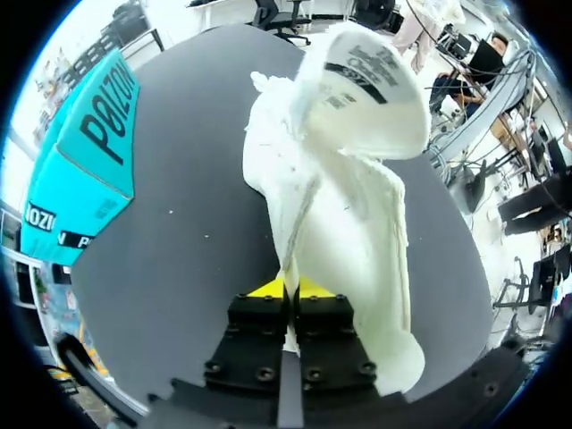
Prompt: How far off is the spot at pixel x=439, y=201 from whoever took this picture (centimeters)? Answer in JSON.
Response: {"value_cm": 20.7}

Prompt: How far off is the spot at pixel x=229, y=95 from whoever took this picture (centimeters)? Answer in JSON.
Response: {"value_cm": 26.0}

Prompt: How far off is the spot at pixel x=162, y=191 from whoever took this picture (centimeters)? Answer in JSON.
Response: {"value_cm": 21.0}

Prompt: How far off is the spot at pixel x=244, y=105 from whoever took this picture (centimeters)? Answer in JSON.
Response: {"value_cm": 25.0}

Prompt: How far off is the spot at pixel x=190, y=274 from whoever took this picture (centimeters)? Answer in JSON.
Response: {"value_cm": 18.1}

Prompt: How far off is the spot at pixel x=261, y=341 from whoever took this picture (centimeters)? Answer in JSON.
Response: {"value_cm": 6.3}

